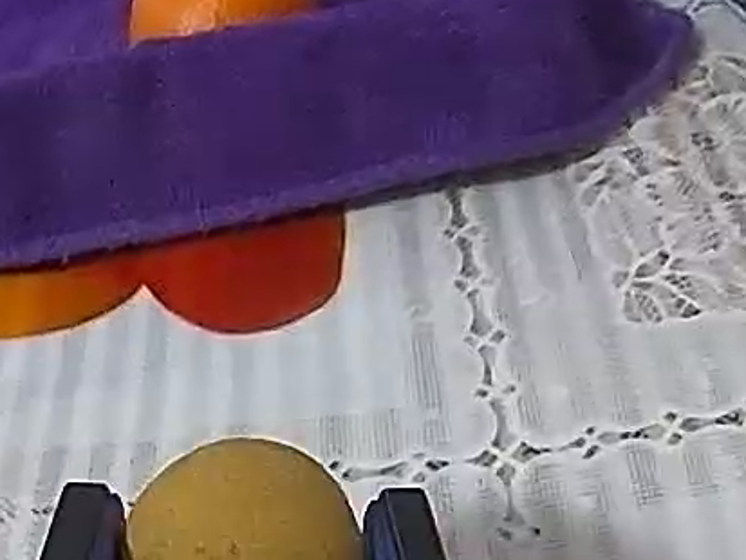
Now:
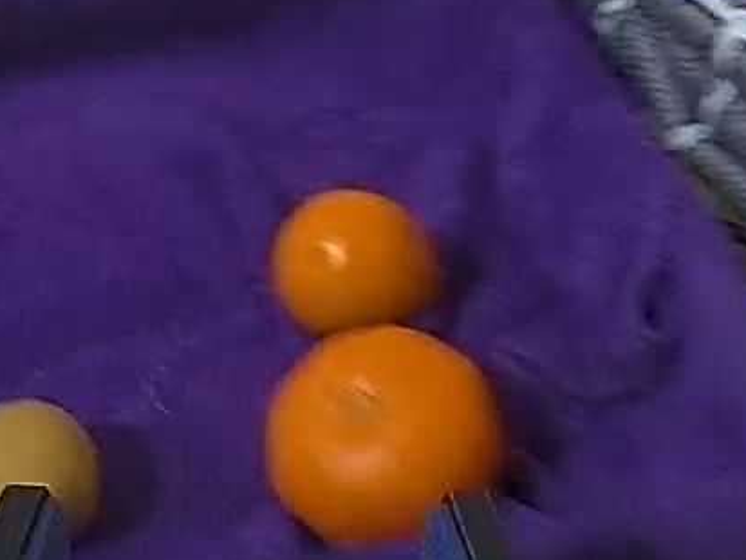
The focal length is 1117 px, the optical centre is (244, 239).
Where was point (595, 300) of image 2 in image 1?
out of view
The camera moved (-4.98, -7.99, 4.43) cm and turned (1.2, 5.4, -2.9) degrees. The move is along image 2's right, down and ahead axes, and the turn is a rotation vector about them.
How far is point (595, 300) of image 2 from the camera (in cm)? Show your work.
In image 1: out of view, so can't triangulate
Depth by eye ≈ 21.4 cm
